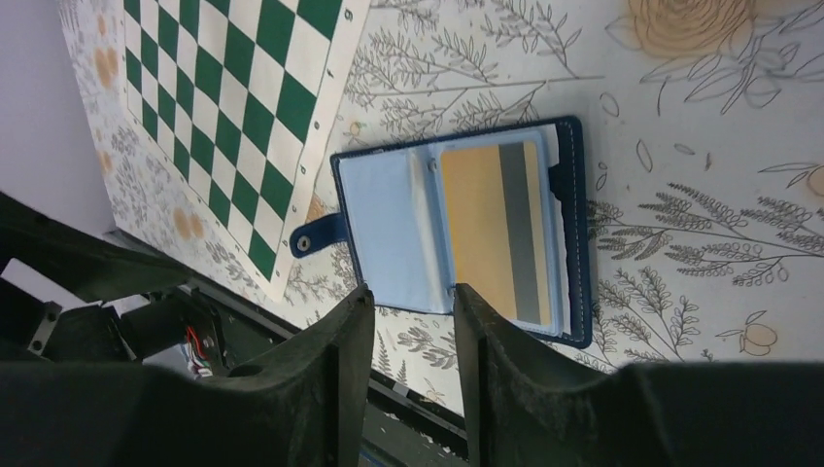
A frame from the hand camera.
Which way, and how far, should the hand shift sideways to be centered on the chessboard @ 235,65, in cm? Left: 13.9 centimeters.
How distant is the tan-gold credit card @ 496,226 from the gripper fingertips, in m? 0.068 meters.
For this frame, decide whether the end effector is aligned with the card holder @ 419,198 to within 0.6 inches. No.
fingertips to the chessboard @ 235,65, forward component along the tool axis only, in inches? 8.9 inches.
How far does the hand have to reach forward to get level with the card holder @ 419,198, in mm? 81 millimeters.
